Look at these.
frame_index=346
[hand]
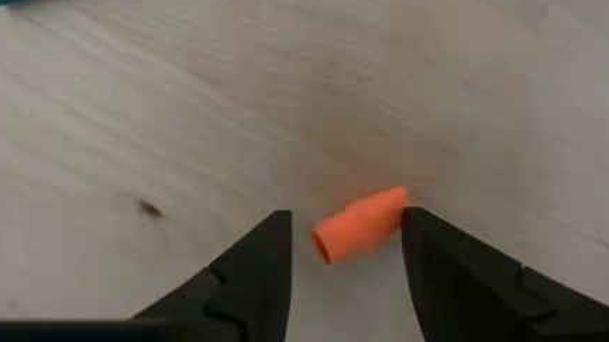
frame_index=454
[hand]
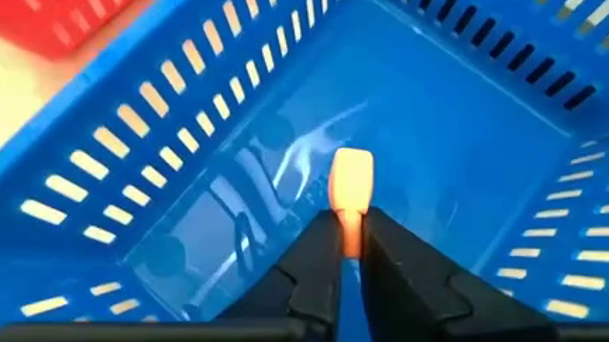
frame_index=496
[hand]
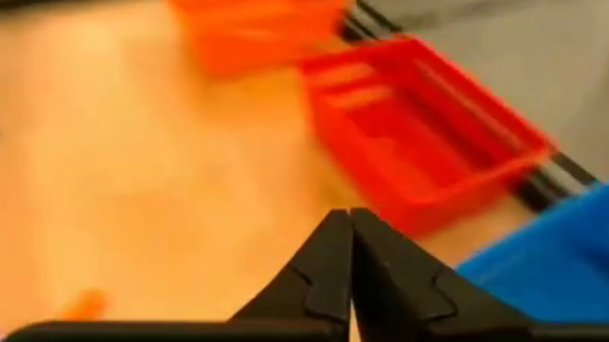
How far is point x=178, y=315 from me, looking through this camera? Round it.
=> 25 cm from the camera.
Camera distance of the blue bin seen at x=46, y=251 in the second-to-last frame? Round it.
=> It's roughly 11 cm from the lens.
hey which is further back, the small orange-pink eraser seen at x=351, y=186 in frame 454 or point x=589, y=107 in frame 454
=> The more distant is point x=589, y=107 in frame 454.
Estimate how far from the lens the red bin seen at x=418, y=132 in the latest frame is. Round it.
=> Approximately 37 cm.
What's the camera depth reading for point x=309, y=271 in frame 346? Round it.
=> The camera is 11 cm from point x=309, y=271 in frame 346.
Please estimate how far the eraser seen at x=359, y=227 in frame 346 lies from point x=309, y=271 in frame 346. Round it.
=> It comes to 2 cm.
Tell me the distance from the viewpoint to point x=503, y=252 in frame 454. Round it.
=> Its depth is about 14 cm.
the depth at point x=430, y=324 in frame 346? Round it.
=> Estimated at 9 cm.
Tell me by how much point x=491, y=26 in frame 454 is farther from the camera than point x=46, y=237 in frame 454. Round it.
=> Point x=491, y=26 in frame 454 is 4 cm farther back.
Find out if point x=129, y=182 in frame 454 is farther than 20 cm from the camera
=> No
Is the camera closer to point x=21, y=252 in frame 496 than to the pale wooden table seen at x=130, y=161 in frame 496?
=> Yes
